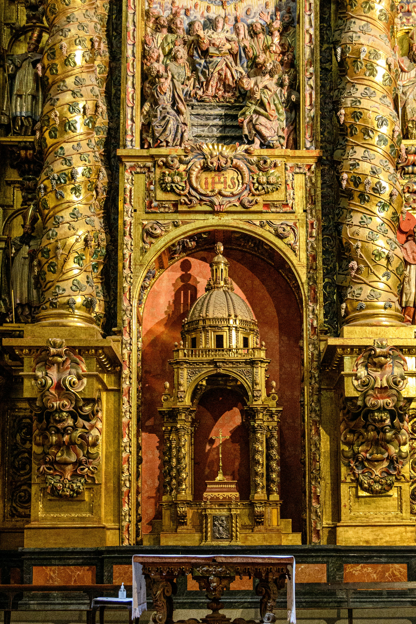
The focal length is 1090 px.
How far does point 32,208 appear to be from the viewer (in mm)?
17193

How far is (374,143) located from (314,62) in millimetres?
1989

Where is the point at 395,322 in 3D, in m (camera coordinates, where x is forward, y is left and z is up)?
(15.78, -2.71, -0.15)

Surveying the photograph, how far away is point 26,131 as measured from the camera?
17.5m

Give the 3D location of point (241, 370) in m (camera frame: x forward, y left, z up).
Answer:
(16.03, -0.49, -0.86)

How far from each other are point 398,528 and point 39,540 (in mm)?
4953

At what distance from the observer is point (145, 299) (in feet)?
55.8

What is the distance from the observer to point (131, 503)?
16.0 metres

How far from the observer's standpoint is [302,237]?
16895 millimetres

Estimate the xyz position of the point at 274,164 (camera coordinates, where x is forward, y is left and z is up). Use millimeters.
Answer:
(16983, -1038, 2295)

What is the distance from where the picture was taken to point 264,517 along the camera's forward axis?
50.9 feet

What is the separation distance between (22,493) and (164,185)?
17.1 feet

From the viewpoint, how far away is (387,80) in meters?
16.8

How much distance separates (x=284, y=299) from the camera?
17224 mm

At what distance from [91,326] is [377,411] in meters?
4.24

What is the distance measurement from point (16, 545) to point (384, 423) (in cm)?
584

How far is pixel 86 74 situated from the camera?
658 inches

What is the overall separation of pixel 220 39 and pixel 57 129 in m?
3.21
